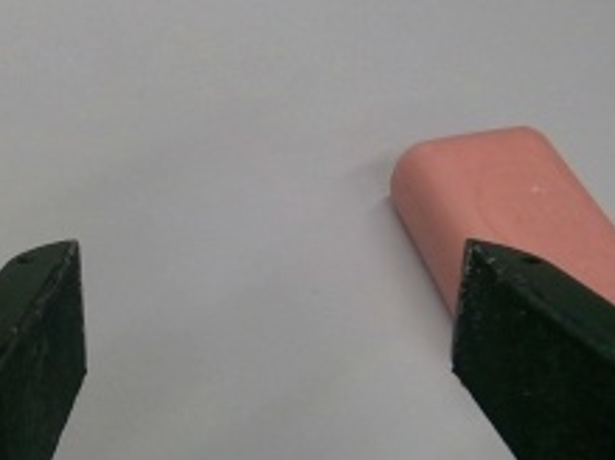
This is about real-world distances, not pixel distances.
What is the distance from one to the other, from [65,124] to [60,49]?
0.047 meters

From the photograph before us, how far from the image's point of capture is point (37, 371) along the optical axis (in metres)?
0.074

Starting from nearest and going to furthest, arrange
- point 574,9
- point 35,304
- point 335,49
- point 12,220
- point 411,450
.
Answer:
point 35,304
point 411,450
point 12,220
point 335,49
point 574,9

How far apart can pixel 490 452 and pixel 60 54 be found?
0.729ft

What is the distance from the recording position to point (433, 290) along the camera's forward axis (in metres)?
0.212

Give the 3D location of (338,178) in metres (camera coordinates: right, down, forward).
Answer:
(0.011, -0.019, 0.235)

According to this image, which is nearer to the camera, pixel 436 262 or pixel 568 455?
pixel 568 455

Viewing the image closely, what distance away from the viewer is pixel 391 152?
0.247 metres

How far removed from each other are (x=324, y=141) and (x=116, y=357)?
118 mm

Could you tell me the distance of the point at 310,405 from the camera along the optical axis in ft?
0.595

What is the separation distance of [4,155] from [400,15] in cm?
19.2

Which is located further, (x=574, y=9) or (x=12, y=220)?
(x=574, y=9)

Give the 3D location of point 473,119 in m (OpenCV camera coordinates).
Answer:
(0.066, -0.045, 0.265)

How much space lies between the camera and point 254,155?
235 mm

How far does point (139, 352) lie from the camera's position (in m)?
0.181

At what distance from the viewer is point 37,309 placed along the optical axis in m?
0.075

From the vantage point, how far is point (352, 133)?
0.250 m

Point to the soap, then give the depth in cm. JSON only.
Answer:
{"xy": [520, 208], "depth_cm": 20.1}
